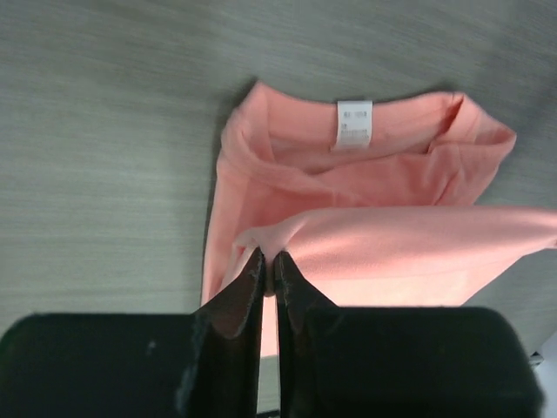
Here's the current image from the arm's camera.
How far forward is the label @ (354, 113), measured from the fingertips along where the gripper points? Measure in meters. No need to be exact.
About 0.11 m.
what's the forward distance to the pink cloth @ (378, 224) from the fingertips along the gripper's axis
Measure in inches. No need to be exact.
1 in more.
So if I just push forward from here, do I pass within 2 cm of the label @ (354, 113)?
no
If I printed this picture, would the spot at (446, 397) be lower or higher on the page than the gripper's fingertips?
In the picture, the spot at (446, 397) appears lower than the gripper's fingertips.
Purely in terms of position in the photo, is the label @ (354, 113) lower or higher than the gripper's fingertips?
The label @ (354, 113) is higher in the photo.
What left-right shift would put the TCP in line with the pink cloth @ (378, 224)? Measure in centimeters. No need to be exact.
That's 5 cm to the right.
